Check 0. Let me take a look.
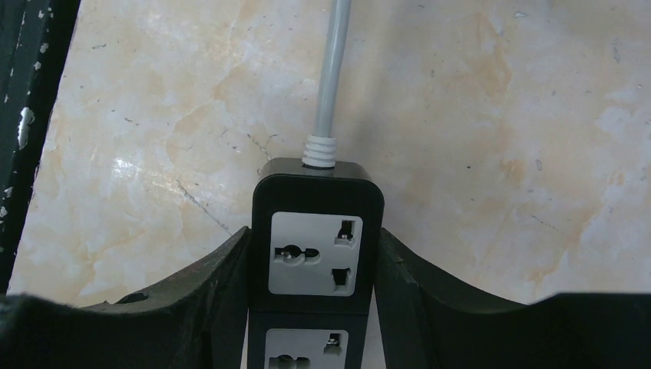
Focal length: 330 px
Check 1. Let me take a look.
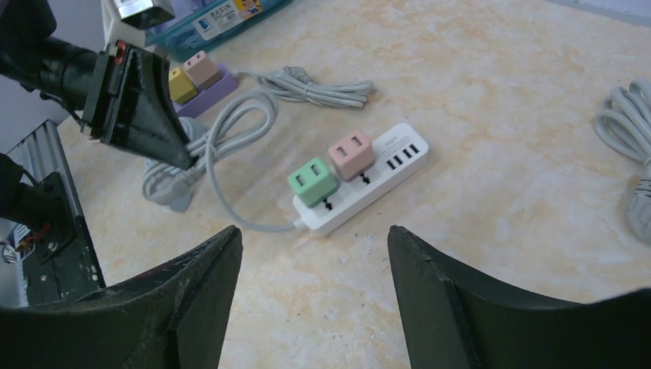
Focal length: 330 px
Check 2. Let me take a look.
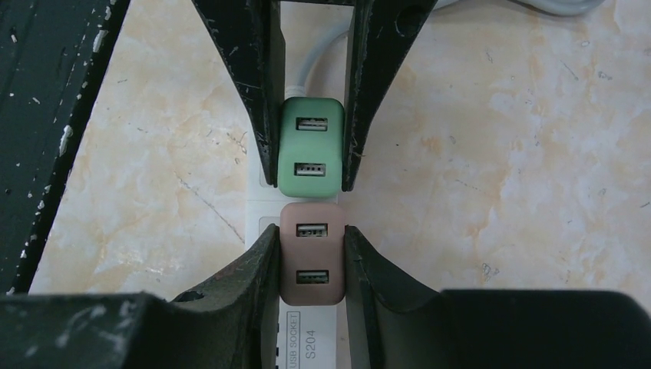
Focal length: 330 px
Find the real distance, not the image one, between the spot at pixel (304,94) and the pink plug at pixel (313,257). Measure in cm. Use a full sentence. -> The direct distance between the spot at pixel (304,94) and the pink plug at pixel (313,257) works out to 11.8 cm.
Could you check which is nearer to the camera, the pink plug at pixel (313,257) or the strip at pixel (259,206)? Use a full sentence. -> Between the pink plug at pixel (313,257) and the strip at pixel (259,206), the one more in the foreground is the pink plug.
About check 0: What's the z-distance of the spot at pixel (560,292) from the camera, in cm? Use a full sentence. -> The distance between the lens and the spot at pixel (560,292) is 18.4 cm.
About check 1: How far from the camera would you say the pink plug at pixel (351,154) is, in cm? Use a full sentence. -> Looking through the camera, the pink plug at pixel (351,154) is about 33.4 cm away.
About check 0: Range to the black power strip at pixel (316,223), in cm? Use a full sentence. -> Looking through the camera, the black power strip at pixel (316,223) is about 12.2 cm away.
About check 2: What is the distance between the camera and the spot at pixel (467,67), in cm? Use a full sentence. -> Relative to the camera, the spot at pixel (467,67) sits at a depth of 21.7 cm.
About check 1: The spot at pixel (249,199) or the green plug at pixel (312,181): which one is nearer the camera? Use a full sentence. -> Of the two, the spot at pixel (249,199) and the green plug at pixel (312,181), the one nearest the camera is the green plug at pixel (312,181).
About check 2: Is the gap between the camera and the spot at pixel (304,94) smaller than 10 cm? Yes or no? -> No.
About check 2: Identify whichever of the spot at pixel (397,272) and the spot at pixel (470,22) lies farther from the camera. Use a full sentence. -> Given the spot at pixel (397,272) and the spot at pixel (470,22), the farther one from the lens is the spot at pixel (470,22).
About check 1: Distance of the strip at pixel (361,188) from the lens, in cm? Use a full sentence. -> The strip at pixel (361,188) lies at roughly 36.4 cm from the camera.
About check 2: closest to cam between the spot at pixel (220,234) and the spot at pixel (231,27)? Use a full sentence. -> The spot at pixel (220,234) and the spot at pixel (231,27) differ in depth, and the closer of them is the spot at pixel (231,27).
